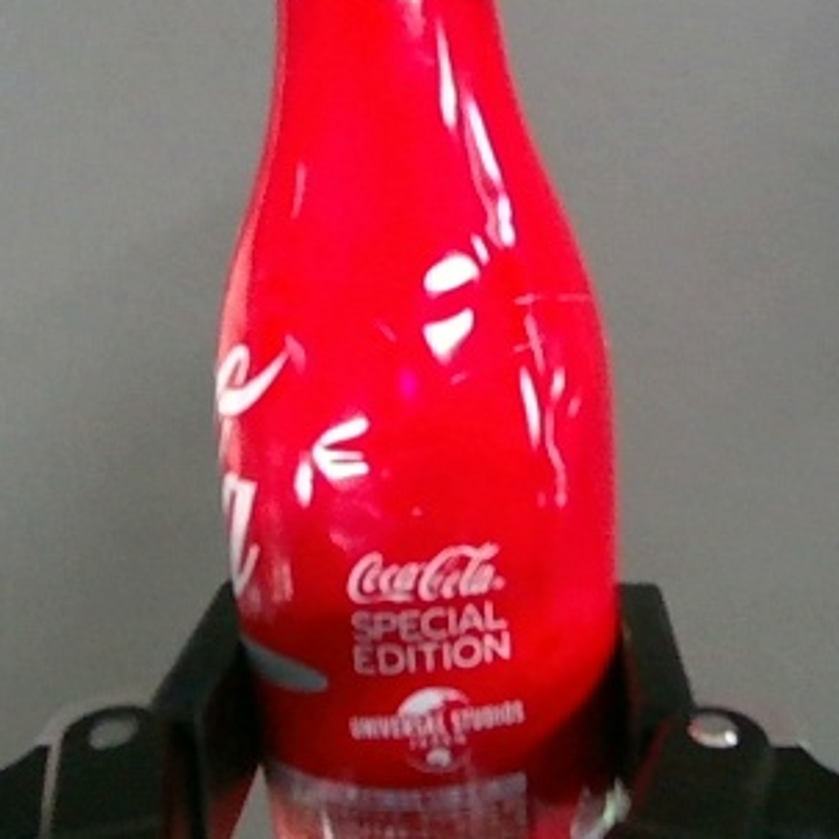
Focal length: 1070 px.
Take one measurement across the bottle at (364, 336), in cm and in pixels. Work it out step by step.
Physical span ≈ 4.3 cm
Edge pixels: (221, 346), (599, 321)
Span in pixels = sqrt((599 - 221)^2 + (346 - 321)^2) = 379 px
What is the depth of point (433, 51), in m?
0.117
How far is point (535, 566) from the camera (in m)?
0.114
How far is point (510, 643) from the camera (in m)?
0.114
